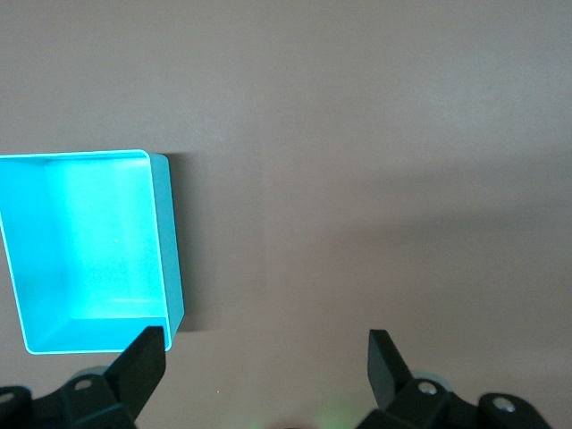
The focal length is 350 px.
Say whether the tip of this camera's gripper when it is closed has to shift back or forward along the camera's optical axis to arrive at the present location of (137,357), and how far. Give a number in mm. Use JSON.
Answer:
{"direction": "back", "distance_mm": 39}

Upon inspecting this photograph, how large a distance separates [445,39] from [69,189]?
685 millimetres

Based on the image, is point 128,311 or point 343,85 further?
point 128,311

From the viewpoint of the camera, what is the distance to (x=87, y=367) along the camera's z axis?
0.679 metres

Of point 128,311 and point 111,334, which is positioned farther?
point 128,311

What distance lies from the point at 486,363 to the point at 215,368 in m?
0.526

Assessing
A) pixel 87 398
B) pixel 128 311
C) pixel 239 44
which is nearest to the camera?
pixel 87 398

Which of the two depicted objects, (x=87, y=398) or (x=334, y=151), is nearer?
(x=87, y=398)

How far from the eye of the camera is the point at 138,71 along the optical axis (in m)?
0.567

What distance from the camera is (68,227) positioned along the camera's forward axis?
0.622m

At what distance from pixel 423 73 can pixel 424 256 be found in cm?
31.1

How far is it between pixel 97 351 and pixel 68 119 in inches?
15.57

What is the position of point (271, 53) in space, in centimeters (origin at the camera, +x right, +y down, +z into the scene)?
(-2.9, -26.8, 55.9)

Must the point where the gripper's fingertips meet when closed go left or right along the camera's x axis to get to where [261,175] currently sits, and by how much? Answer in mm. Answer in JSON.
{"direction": "left", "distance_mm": 37}

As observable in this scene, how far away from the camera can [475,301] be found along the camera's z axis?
640 mm

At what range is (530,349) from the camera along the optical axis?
2.158 feet

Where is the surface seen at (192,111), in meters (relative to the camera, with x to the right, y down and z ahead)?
(-0.161, -0.179, 0.579)

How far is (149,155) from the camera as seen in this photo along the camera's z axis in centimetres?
50.7

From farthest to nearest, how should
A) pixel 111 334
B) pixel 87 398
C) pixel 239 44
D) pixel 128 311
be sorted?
pixel 128 311 → pixel 111 334 → pixel 239 44 → pixel 87 398

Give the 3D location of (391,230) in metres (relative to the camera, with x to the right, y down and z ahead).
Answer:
(0.183, 0.021, 0.615)

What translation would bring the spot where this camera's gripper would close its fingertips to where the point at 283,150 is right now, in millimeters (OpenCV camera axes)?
(2, -177, 425)

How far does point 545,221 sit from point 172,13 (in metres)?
0.724

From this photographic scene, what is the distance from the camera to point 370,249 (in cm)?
62.3

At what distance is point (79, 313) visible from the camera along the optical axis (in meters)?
0.656

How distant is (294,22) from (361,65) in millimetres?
127

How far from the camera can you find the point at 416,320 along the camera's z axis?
25.54 inches

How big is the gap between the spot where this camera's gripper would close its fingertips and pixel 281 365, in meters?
0.555
